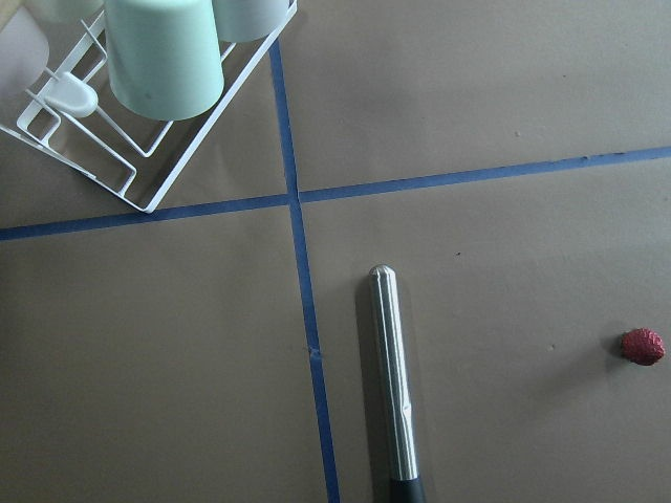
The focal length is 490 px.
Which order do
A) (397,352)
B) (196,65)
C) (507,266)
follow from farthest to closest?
(507,266), (397,352), (196,65)

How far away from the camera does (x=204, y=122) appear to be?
41.6 cm

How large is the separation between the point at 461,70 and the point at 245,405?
345mm

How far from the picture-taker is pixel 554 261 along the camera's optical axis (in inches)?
16.81

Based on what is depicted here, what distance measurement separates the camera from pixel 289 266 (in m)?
0.413

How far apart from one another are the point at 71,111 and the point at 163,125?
15.6cm

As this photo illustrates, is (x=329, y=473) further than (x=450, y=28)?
No

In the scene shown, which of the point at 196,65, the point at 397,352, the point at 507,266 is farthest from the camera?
the point at 507,266

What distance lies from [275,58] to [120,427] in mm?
336

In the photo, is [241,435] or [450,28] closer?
[241,435]

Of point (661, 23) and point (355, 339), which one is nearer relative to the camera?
point (355, 339)

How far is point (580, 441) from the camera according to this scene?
41.6 cm

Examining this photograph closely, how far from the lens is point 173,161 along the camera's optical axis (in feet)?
1.352

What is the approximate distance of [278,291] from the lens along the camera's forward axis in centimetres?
41.1

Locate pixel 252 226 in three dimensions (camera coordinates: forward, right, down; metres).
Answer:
(0.414, -0.071, -0.023)

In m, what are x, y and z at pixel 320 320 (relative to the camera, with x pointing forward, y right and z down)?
(0.411, -0.013, 0.056)

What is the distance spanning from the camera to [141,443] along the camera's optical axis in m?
0.396

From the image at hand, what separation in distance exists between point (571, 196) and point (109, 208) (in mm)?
400

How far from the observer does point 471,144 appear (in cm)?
43.1

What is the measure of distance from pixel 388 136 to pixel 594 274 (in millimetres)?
218

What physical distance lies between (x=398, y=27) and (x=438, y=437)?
0.358m

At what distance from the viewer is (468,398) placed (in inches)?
16.29

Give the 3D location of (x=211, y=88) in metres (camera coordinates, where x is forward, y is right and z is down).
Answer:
(0.323, -0.083, -0.110)
